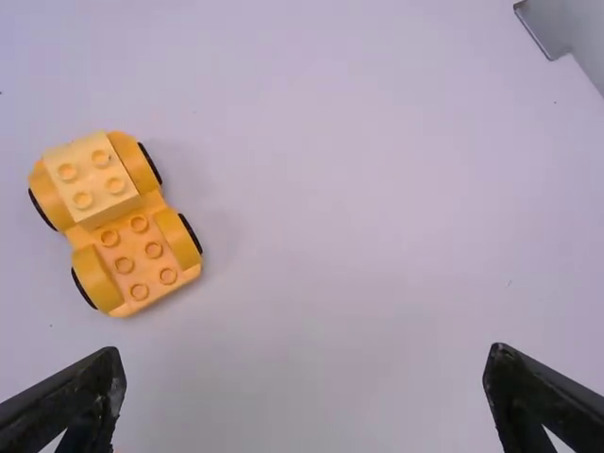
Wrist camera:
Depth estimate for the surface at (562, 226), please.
Close to 291 mm.
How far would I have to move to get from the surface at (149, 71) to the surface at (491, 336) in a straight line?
My estimate is 290 mm.
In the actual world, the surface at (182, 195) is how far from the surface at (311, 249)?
Roughly 87 mm.
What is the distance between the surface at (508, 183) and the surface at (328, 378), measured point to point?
204 mm or so.
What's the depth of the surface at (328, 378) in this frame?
The surface at (328, 378) sits about 219 mm away.
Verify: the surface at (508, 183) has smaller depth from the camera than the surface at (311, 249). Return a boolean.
False
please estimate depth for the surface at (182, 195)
226 mm.
